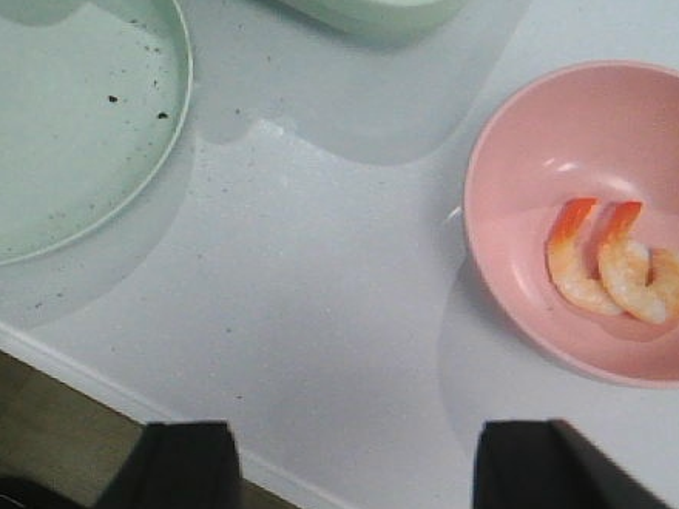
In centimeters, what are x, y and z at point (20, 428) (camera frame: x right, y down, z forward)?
(-44.2, 24.1, 105.5)

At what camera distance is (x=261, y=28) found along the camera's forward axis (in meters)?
0.381

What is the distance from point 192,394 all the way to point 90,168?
0.112 meters

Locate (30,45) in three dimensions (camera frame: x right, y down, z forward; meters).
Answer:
(-0.147, -0.099, 0.366)

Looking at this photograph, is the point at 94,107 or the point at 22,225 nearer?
the point at 22,225

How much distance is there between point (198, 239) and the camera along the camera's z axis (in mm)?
342

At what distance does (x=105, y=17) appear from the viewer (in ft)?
1.220

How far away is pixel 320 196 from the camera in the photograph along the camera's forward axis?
0.354m

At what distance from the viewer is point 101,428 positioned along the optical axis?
3.481ft

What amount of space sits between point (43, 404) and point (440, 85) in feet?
2.896

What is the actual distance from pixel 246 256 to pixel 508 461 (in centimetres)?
25.2

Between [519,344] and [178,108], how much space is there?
0.189 metres

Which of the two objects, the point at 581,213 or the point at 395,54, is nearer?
the point at 581,213

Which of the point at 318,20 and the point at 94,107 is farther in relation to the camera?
the point at 318,20

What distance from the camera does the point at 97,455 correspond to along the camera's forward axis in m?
1.048

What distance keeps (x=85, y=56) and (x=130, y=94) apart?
30 millimetres

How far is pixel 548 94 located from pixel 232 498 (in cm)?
25.7

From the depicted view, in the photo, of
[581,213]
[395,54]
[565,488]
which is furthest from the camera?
[395,54]

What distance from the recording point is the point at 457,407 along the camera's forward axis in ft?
1.063

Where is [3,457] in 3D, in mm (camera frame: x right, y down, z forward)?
(-460, 278, 1041)

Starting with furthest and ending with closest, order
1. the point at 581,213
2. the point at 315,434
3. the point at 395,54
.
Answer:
the point at 395,54
the point at 581,213
the point at 315,434

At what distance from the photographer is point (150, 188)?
1.144 feet

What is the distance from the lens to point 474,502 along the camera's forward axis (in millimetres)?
111
